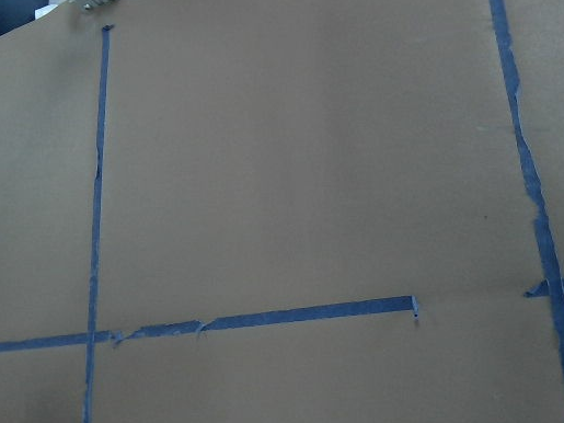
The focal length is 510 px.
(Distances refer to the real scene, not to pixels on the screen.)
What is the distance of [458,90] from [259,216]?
0.187 meters

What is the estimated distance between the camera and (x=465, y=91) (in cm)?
37.4

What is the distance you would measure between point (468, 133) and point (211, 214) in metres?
0.225

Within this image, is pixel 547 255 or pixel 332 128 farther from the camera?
pixel 332 128

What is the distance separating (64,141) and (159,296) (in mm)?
229

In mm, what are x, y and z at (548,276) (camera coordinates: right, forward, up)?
(171, 321, -42)

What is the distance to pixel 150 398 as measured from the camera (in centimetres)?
43.6

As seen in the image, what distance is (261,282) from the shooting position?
1.361ft

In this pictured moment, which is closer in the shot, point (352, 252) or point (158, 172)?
point (352, 252)

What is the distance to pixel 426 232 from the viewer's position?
1.192 feet

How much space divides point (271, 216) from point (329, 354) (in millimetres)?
121

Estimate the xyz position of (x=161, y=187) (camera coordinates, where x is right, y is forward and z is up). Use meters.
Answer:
(-0.115, 0.486, 0.023)

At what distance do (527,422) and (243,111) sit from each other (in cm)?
32.8

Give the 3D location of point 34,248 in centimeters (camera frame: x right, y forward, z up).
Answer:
(-26.3, 54.7, -3.9)

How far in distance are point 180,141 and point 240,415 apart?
25.3 cm

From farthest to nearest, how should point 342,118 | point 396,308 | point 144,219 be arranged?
point 144,219 → point 342,118 → point 396,308

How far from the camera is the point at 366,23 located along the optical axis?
426 mm

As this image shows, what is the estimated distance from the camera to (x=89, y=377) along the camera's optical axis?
1.545 feet

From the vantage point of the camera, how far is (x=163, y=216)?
477 mm

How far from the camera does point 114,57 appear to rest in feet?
1.843

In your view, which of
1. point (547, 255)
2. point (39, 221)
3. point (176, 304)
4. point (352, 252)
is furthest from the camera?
point (39, 221)

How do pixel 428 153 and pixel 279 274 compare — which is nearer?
pixel 428 153

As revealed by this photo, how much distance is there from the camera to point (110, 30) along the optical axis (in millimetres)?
575
